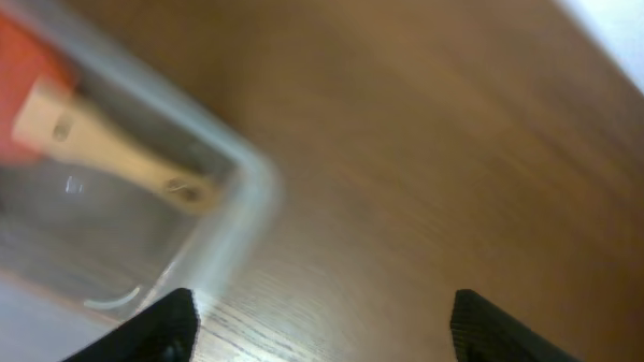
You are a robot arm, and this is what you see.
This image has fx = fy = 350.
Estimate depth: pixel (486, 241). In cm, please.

34.1

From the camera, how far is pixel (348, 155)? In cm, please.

28.9

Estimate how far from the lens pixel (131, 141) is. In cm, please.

24.2

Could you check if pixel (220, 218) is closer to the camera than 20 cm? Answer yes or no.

No

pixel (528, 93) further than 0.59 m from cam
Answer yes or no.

No

